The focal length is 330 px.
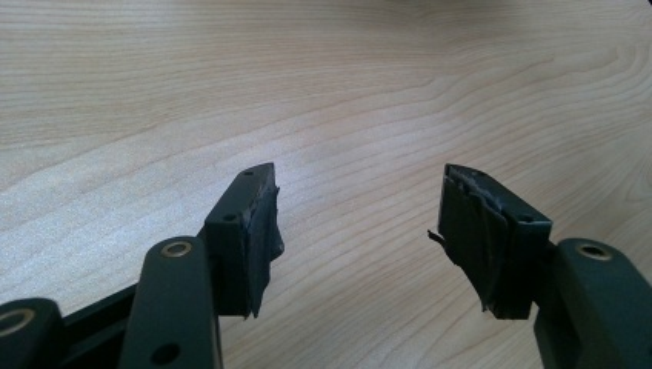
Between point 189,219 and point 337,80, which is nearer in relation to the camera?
point 189,219

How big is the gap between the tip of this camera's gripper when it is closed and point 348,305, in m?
0.054

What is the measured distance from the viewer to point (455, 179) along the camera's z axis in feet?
0.303

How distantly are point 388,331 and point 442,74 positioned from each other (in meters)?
0.160

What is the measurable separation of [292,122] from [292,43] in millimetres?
47

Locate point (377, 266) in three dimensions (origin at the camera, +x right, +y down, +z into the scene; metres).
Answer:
(0.023, 0.036, 0.148)

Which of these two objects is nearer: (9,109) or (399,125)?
(9,109)

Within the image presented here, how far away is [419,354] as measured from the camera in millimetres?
142

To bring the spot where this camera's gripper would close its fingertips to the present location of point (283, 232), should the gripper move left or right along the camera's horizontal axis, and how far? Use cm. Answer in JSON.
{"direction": "left", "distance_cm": 2.7}

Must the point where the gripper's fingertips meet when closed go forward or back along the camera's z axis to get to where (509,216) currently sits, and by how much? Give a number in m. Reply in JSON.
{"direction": "back", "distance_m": 0.040}

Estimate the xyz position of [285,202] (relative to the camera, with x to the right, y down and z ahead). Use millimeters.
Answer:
(-17, 7, 141)

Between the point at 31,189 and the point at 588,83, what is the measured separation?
39.4cm

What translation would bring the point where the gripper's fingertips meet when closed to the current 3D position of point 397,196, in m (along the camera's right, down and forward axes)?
(0.026, 0.004, 0.055)

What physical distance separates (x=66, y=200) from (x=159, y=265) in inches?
2.86

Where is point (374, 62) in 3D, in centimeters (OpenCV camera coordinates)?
(2.8, -7.1, 19.3)

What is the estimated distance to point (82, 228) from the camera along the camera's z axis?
10.9cm

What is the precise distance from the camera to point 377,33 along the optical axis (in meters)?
0.203

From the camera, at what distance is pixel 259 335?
119 millimetres

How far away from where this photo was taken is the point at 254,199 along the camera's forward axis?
3.15 inches

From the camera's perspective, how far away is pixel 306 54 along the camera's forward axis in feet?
0.572

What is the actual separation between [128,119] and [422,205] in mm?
137

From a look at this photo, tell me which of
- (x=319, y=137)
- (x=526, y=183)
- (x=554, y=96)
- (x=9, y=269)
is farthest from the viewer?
(x=554, y=96)

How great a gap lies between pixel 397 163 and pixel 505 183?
0.260ft

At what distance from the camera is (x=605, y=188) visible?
9.80 inches

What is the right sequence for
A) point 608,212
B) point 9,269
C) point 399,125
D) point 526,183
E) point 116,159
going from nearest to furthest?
point 9,269, point 116,159, point 399,125, point 526,183, point 608,212

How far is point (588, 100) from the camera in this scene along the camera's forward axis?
11.29 inches

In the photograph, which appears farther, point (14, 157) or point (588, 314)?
point (14, 157)
